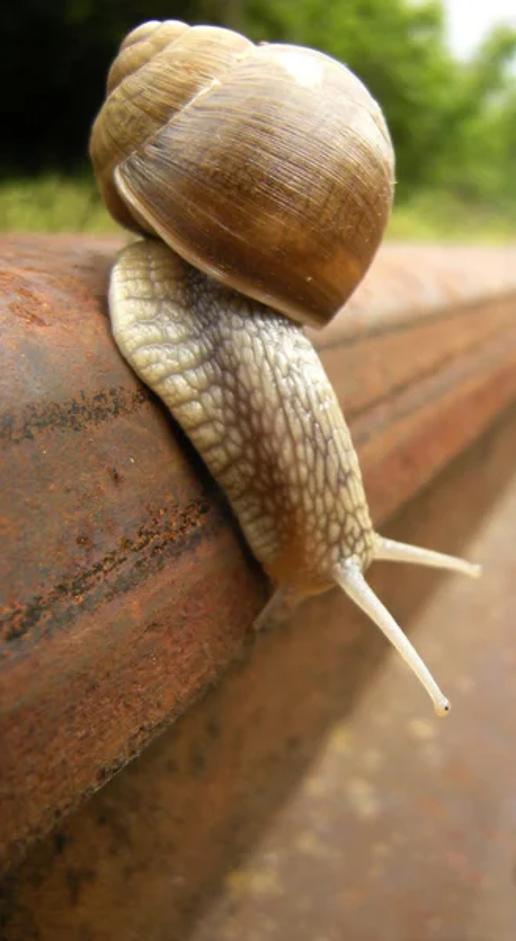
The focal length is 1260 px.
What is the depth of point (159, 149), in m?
0.149
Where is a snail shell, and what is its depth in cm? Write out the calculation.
Pixel: (248, 163)
Opposite edges: (113, 63), (374, 254)
Span in the image = √((374 − 113)² + (254 − 63)²) = 323 px
True span ≈ 3.8 cm
Distance from the camera = focal length × true span / span in the image = 1260 × 3.8 / 323 = 14.8 cm
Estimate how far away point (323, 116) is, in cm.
14.7
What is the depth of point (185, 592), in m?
0.127
